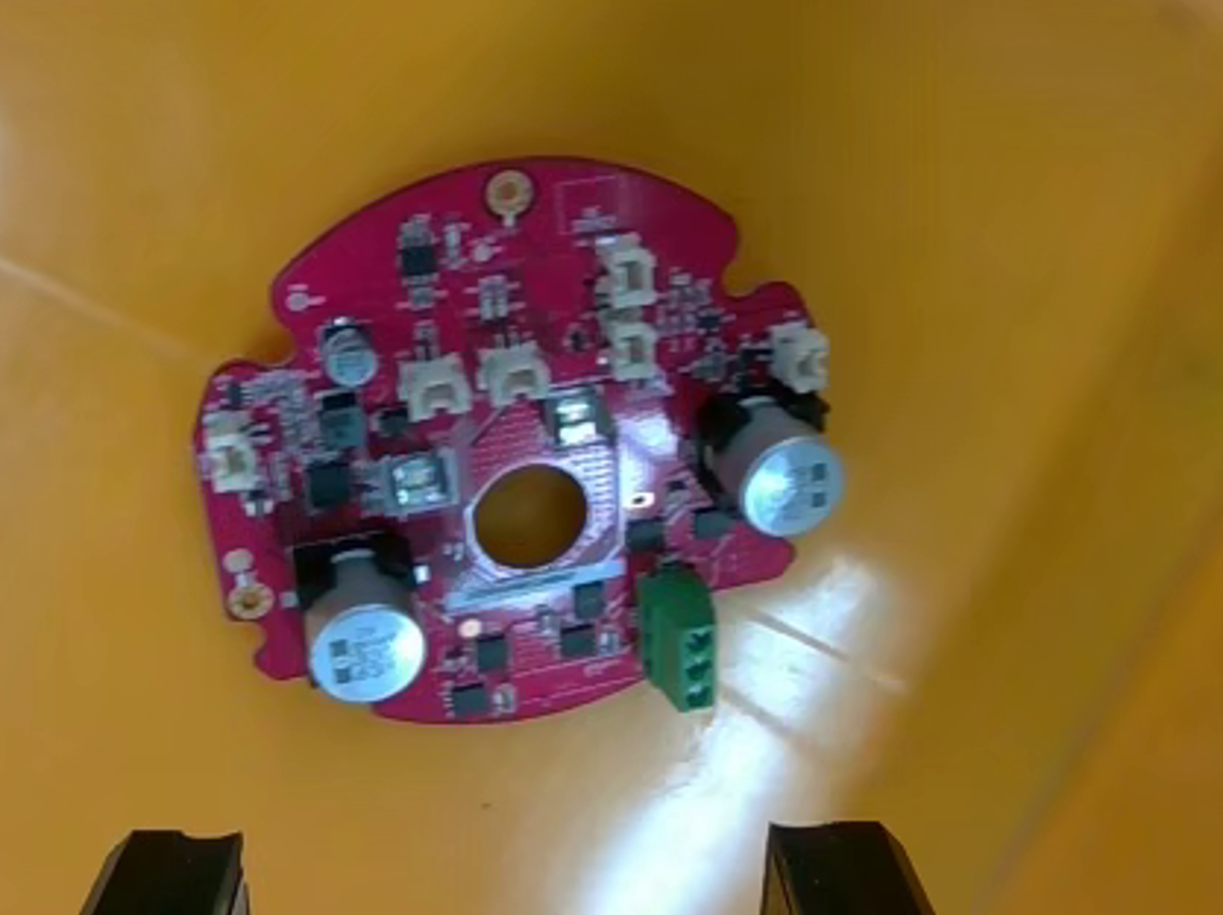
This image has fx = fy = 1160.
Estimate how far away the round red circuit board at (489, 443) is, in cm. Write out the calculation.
Real span ~ 8.8 cm
Edge pixels: (198, 465), (824, 418)
Apparent span = sqrt((824 - 198)**2 + (465 - 418)**2) = 628 px
Depth = focal length * real span / apparent span = 1160 * 8.8 / 628 = 16.3 cm
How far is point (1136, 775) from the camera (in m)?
0.21
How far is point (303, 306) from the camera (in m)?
0.15
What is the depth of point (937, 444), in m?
0.19
